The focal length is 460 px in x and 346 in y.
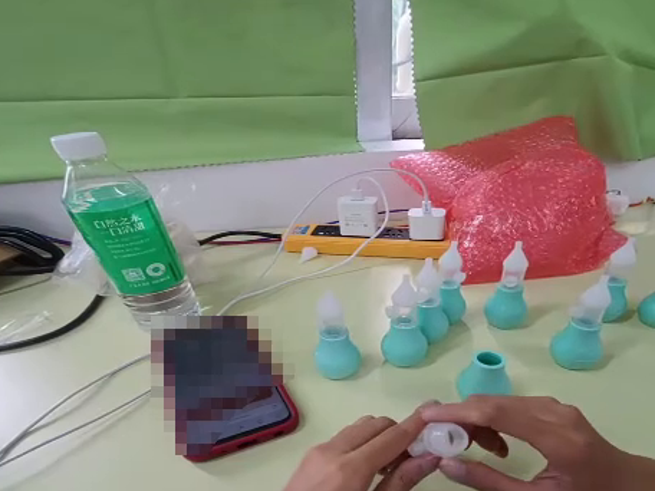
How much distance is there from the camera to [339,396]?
13.03 inches

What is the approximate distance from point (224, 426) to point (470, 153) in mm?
487

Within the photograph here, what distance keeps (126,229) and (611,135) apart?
60.9 centimetres

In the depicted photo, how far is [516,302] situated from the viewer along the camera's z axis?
0.39 meters

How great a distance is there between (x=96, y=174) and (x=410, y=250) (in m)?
0.34

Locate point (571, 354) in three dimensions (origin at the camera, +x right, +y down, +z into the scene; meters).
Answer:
(0.190, 0.112, 0.332)

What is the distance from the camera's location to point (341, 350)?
0.35m

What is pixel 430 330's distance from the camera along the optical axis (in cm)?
37.1

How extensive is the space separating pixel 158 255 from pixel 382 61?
45.5 centimetres

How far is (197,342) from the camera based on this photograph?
17.46 inches

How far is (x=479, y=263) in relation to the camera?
48.1 cm

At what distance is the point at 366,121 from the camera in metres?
0.67

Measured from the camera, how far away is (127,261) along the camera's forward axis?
1.260ft

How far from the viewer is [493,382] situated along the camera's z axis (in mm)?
291

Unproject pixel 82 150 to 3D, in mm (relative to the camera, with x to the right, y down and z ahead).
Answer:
(-177, -90, 357)

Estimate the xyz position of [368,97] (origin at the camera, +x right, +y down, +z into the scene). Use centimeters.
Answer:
(5.8, -26.5, 65.1)

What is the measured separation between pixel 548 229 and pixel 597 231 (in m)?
0.08
